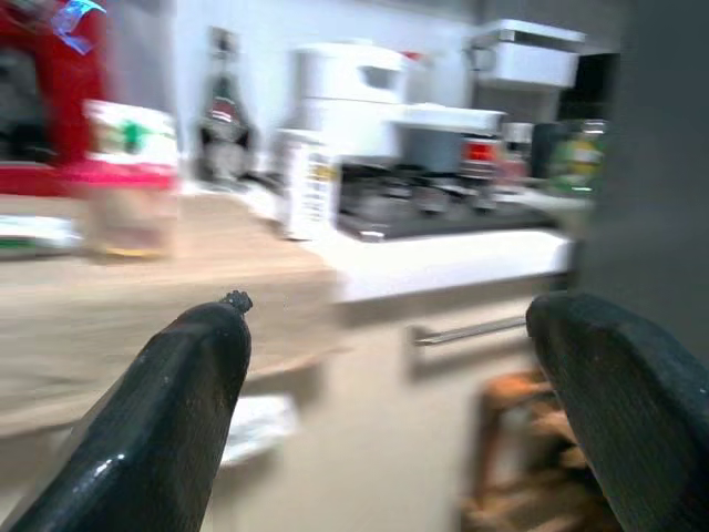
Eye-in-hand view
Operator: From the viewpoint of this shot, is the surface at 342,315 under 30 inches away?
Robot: yes
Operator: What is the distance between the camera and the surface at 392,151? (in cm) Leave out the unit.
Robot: 74.4
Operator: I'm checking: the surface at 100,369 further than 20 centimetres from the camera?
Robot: yes
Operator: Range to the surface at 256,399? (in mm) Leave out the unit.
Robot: 366
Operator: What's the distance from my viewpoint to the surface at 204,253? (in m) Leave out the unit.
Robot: 0.372
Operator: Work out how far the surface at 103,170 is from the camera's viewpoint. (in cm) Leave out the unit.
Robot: 33.7
